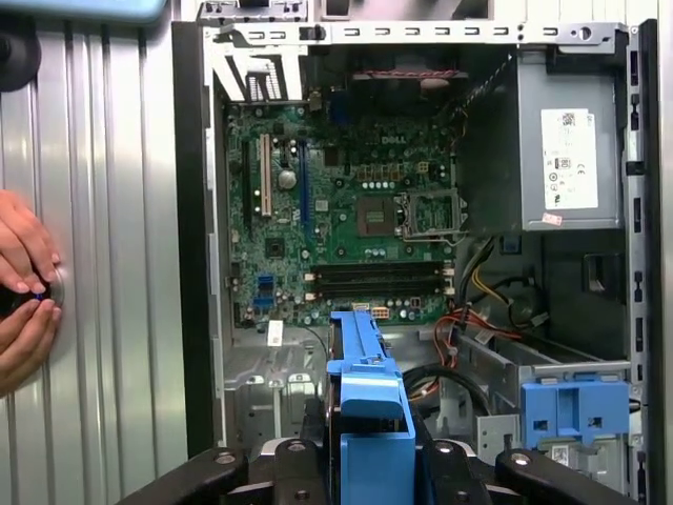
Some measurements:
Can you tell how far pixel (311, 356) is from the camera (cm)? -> Around 40.9 cm
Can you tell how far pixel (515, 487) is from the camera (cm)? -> Around 10.0 cm
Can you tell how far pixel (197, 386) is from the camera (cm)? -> Around 30.0 cm
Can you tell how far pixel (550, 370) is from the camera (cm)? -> Around 31.6 cm
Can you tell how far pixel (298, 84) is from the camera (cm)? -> Around 40.0 cm
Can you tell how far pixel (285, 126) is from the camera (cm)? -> Around 45.7 cm
